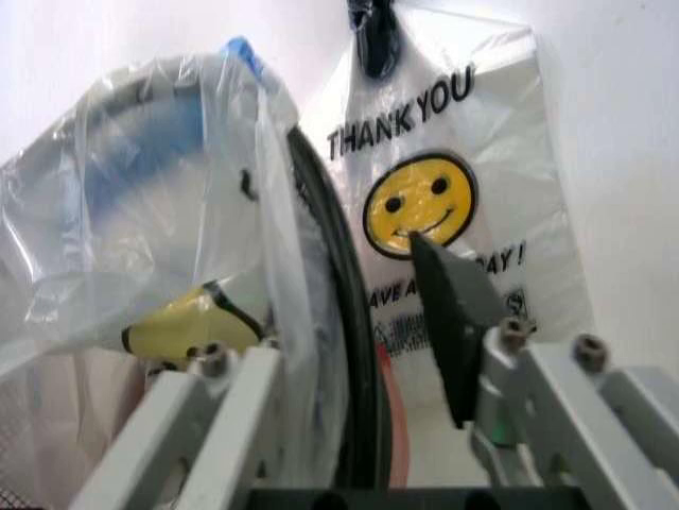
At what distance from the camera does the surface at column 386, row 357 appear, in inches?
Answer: Depth: 17.0 inches.
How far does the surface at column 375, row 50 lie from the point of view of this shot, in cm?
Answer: Approximately 39.4 centimetres.
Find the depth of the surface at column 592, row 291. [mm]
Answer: That's 368 millimetres.
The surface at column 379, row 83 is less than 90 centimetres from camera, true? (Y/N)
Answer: Y.
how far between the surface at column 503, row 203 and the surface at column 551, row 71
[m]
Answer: Roughly 0.111 metres.
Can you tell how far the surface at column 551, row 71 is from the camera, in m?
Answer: About 0.355 metres.
